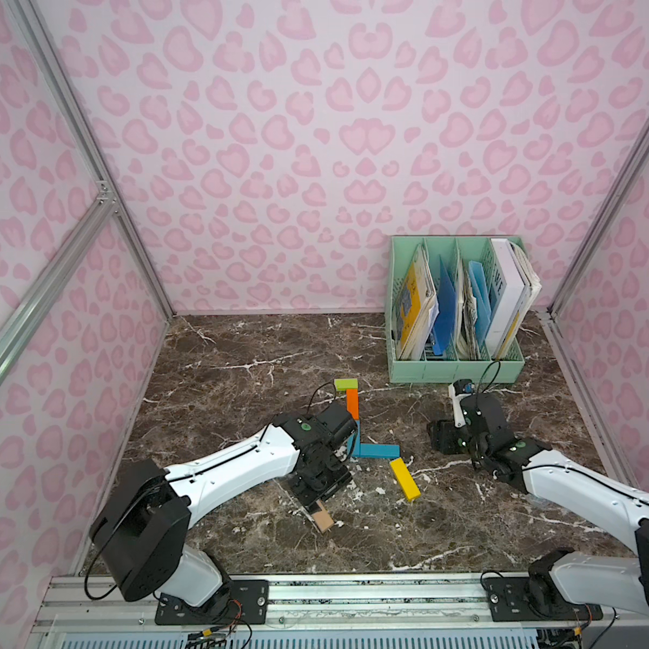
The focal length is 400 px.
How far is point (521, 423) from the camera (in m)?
0.994
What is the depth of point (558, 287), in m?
1.205
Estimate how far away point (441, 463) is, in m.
0.927
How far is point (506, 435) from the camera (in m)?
0.686
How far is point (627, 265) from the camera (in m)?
0.974
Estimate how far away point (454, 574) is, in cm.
78.4
